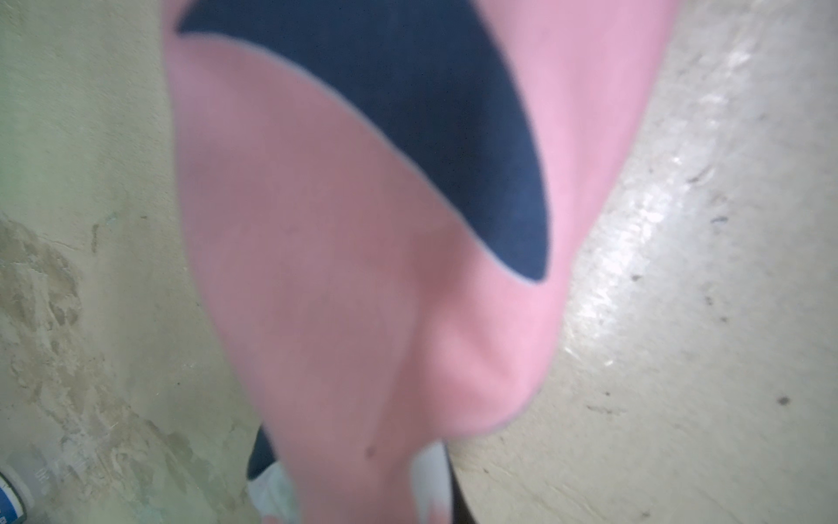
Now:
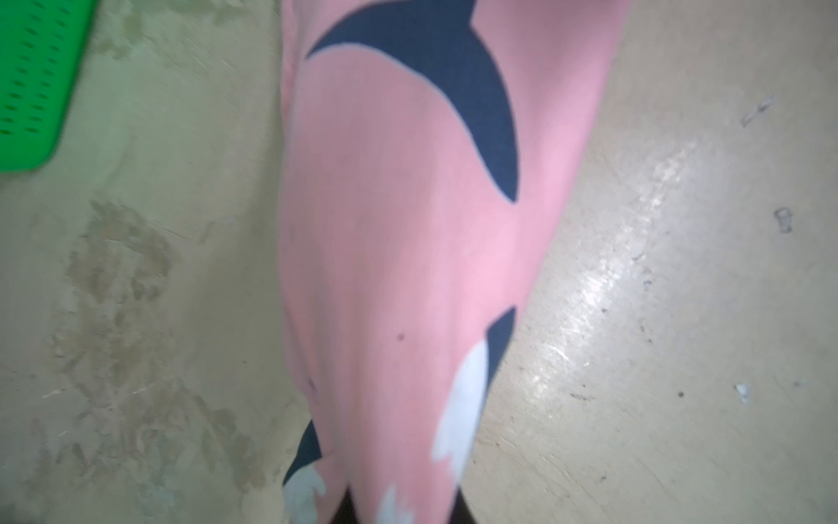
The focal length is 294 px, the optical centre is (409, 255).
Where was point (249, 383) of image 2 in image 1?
[190, 405]
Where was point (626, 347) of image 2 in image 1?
[679, 332]
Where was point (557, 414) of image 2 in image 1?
[567, 432]
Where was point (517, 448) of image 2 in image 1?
[514, 475]
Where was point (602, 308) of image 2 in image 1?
[633, 274]
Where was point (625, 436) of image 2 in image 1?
[679, 461]
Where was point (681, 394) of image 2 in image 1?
[784, 401]
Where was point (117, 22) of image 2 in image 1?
out of view
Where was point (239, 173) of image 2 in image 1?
[98, 155]
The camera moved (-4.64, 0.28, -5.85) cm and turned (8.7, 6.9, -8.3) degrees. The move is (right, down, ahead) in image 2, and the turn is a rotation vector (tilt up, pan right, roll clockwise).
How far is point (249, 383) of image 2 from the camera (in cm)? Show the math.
Match in image 1: (190, 405)
Lens distortion: small, but non-square pixels can throw off triangulation
Estimated depth: about 19.2 cm
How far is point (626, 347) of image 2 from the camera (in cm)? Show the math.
Match in image 1: (679, 332)
Lens distortion: small
With the camera's turn undone = (679, 332) rotated by (-8.7, -6.9, 8.3) degrees = (617, 407)
Disparity in y = 407 - 347 = 60 px
Pixels from centre = 407 - 255 = 152 px
Depth = (focal length * move down - pixels from centre * move ahead) / disparity = (294 * 0.28 - 152 * (-5.85)) / 60 = (82.32 - (-889.2)) / 60 = 971.52 / 60 = 16.2 cm
